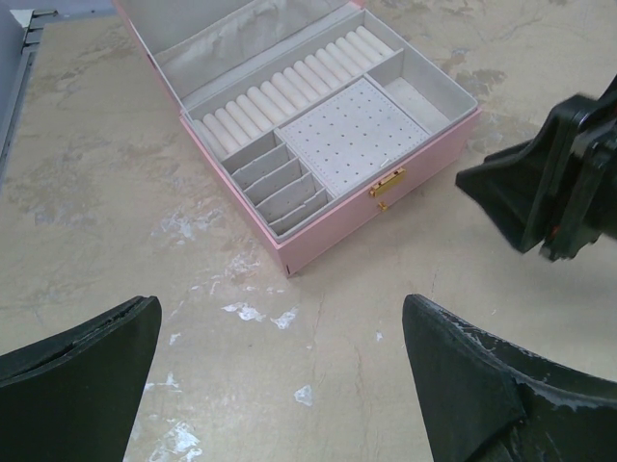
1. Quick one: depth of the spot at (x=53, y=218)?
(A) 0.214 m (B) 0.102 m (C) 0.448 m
C
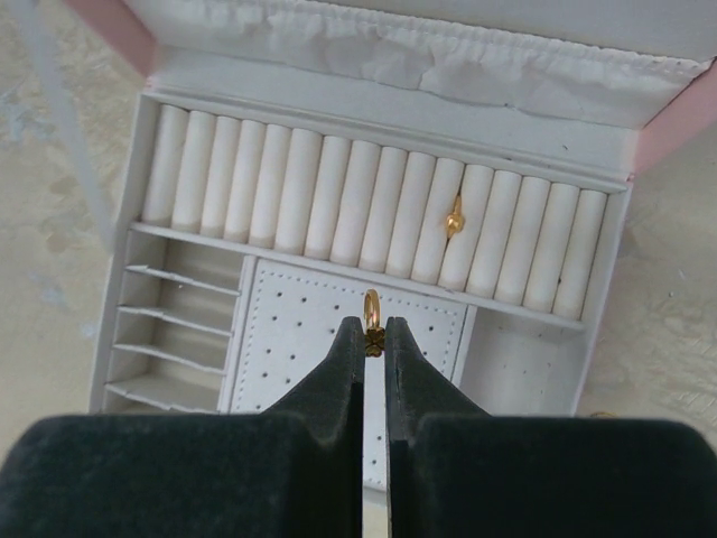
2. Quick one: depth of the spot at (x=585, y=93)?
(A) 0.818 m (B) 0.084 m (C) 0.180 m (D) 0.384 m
C
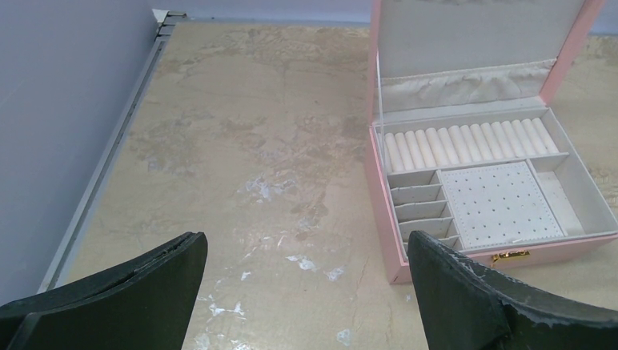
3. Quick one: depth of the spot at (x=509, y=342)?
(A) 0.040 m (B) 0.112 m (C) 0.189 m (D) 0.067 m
D
